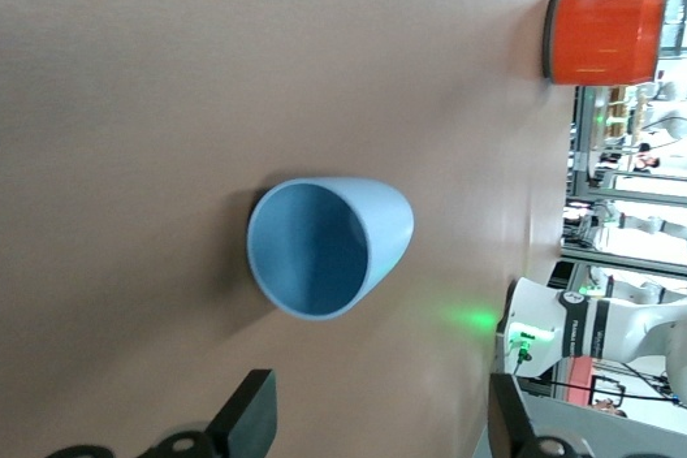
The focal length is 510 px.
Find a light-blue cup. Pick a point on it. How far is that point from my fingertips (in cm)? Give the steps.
Where the fingertips would meet: at (382, 412), depth ~ 16.4 cm
Light-blue cup: at (327, 236), depth ~ 34.9 cm
Forward = object depth - fingertip depth = 34.9 - 16.4 = 18.5 cm
Right of the fingertips ~ -4.9 cm
Down from the fingertips ~ -5.2 cm
Distance = sqrt(forward**2 + right**2 + down**2) = sqrt(18.5**2 + (-4.9)**2 + (-5.2)**2) = 19.8 cm
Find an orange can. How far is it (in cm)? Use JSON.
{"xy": [601, 34], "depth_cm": 93.5}
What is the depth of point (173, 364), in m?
0.248
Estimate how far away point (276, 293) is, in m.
0.289
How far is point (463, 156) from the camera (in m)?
0.619
